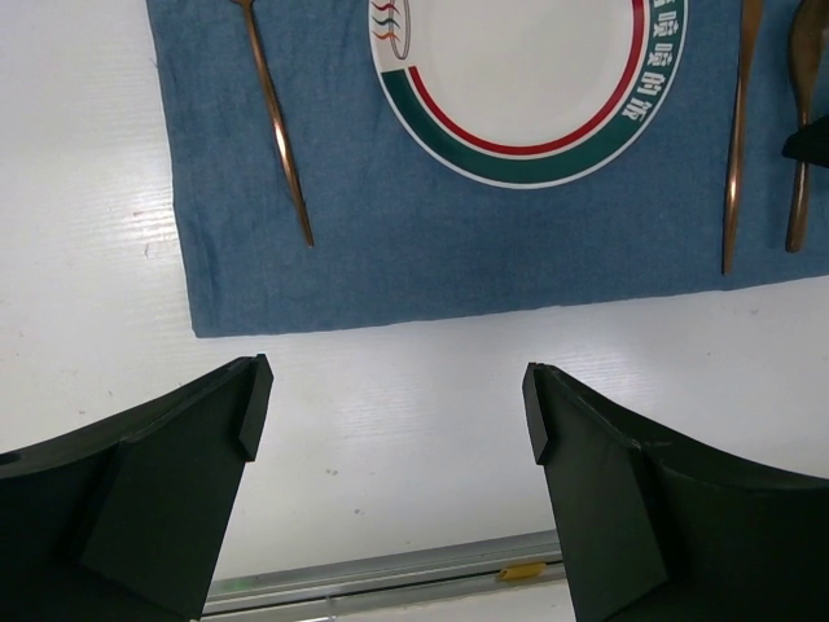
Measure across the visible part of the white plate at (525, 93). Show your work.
Real size ≈ 18.1 cm
Edges: (386, 93), (666, 93)
Size in pixels = 666 - 386 = 280 px
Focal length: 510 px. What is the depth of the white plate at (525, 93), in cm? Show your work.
Distance = focal length · real size / size in pixels = 510 · 18.1 / 280 = 33.0 cm
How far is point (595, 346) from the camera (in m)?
0.390
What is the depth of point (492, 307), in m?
0.369
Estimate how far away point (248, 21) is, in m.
0.316
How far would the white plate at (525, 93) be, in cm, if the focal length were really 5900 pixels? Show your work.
Distance = focal length · real size / size in pixels = 5900 · 18.1 / 280 = 381.4 cm
